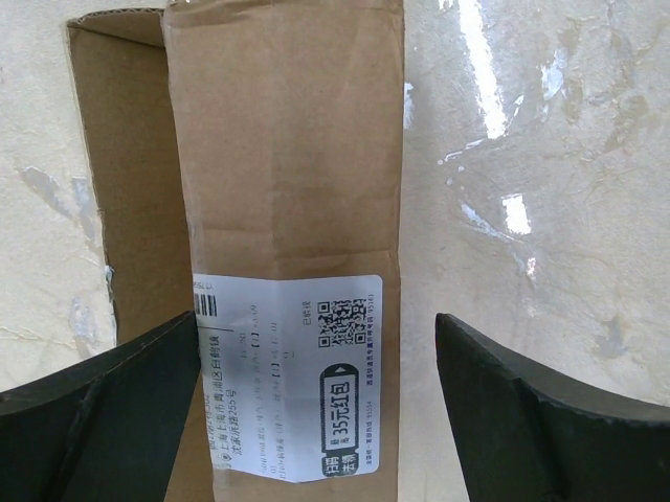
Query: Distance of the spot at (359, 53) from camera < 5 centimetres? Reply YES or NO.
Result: NO
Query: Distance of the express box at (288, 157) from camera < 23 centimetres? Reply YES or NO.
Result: YES
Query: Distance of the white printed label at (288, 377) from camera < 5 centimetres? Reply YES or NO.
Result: NO
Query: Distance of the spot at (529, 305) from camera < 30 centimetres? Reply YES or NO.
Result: YES
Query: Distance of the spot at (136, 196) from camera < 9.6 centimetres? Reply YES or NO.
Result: NO
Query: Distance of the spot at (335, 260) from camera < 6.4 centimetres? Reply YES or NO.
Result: NO
